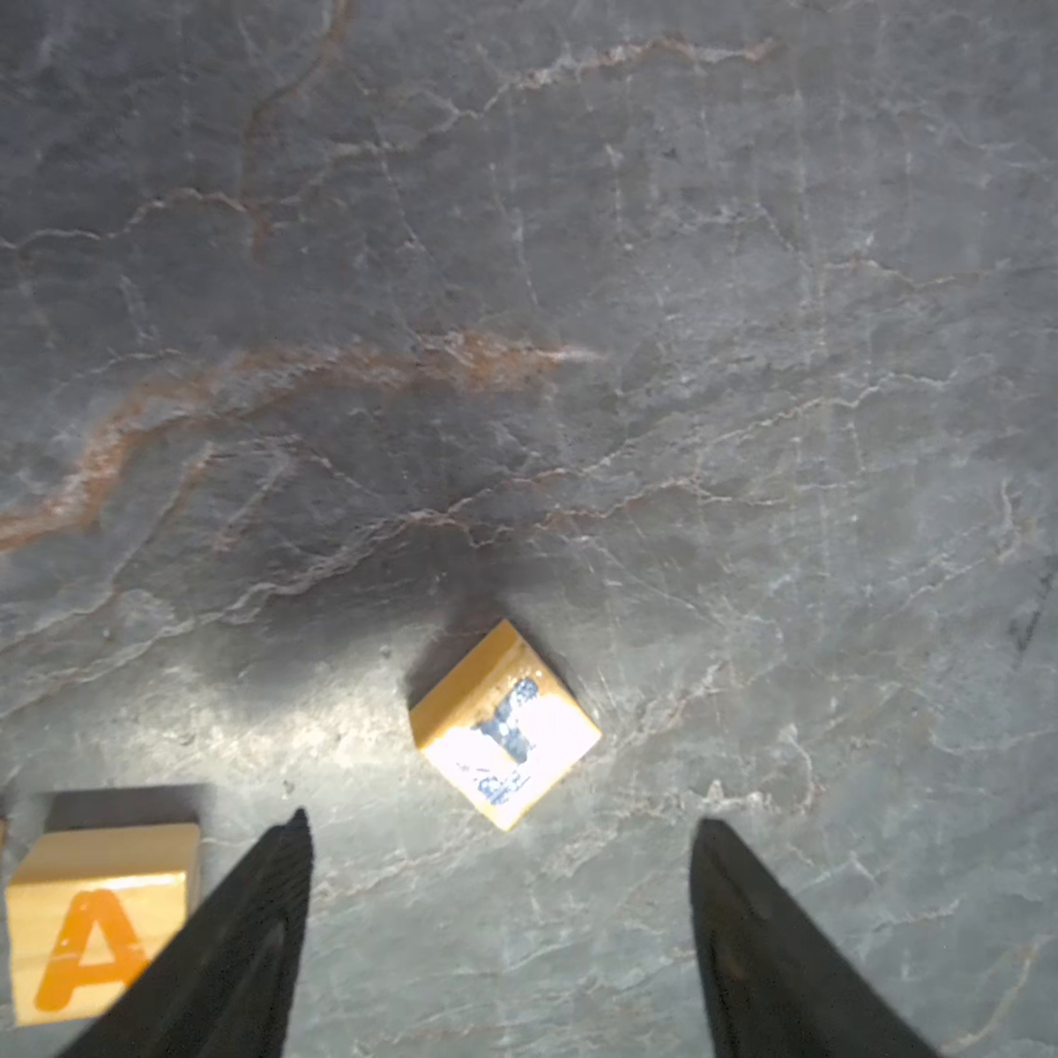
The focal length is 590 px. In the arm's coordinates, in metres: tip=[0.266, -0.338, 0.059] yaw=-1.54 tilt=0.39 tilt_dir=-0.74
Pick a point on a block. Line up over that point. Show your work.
Block: at (502, 729)
Spot straight below the gripper: (444, 757)
Offset right in the picture ≈ 0.013 m
Offset up in the picture ≈ 0.005 m
Picture right, in the arm's axes = (cos(yaw), sin(yaw)) = (cos(-1.54), sin(-1.54)) = (0.031, -1.000)
Picture up, in the arm's axes = (-sin(yaw), cos(yaw)) = (1.000, 0.031)
Move = offset right × picture right + offset up × picture up = 0.013 × (0.031, -1.000) + 0.005 × (1.000, 0.031) = (0.005, -0.013) m
New position = tip + move = (0.266, -0.338) + (0.005, -0.013) = (0.271, -0.351) m
Length of the move = √(0.005² + (-0.013)²) = 0.014 m
Already lined up (within 0.02 m)? 0.014 < 0.02, so yes
